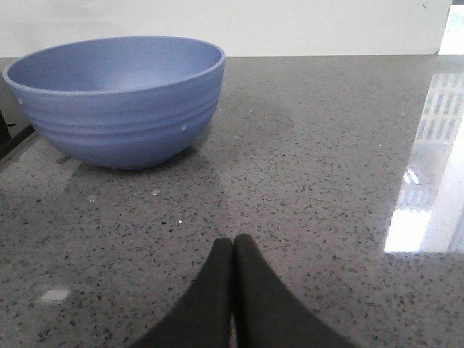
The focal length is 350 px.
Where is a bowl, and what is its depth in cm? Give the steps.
Pixel: (119, 98)
Edges: (19, 102), (217, 102)
Size in pixels = 217 - 19 = 198 px
True size ≈ 12.1 cm
Depth = focal length · true size / size in pixels = 350 · 12.1 / 198 = 21.4 cm
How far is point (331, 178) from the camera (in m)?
0.252
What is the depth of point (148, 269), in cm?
18.2
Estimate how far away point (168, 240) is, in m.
0.200
